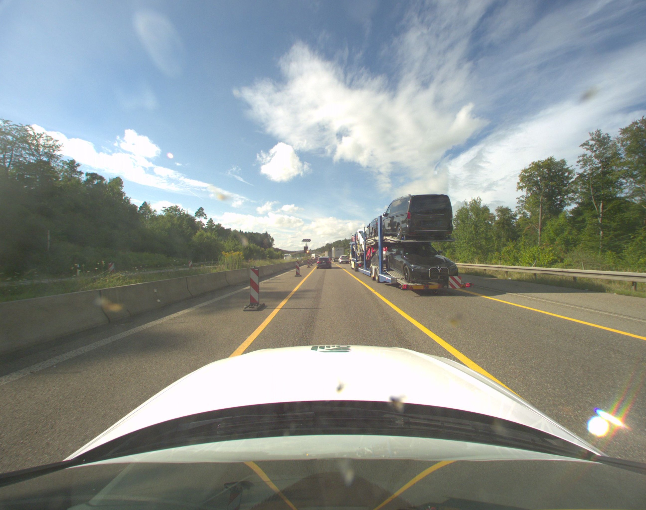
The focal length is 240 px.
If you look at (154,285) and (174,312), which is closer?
(174,312)

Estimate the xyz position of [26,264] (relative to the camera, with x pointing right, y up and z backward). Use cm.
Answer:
(-2735, -101, -2193)

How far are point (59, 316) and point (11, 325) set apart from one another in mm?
734

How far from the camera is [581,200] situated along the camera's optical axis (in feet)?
177

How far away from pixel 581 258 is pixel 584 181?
46.9 metres

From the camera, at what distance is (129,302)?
6.65m

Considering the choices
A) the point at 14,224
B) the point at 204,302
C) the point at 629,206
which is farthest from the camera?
the point at 629,206

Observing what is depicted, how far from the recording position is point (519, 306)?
6.66 metres

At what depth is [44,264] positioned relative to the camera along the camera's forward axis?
22955 mm

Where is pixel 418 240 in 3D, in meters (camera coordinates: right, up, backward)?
(3.48, 0.50, -9.23)

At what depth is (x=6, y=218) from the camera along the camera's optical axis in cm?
2139

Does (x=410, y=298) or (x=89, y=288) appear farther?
(x=410, y=298)

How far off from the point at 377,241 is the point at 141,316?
10716mm

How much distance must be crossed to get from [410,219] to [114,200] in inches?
2482

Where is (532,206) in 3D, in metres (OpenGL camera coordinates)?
(56.15, 12.64, -66.24)

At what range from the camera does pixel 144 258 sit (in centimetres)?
3821

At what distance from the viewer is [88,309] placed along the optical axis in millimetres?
5513

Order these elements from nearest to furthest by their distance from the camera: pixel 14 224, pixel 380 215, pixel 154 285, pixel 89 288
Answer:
pixel 89 288
pixel 154 285
pixel 380 215
pixel 14 224

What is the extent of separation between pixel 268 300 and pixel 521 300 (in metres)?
8.15

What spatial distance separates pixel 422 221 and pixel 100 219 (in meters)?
61.0

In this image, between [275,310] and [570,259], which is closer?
[275,310]

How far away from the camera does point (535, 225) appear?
62.8 m

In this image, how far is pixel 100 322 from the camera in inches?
221
